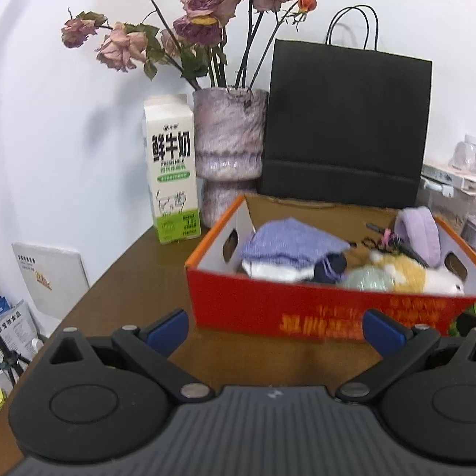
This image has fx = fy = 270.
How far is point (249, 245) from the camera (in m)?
0.297
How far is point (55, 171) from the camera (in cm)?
54.3
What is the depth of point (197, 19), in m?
0.233
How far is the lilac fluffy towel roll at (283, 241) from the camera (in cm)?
31.5
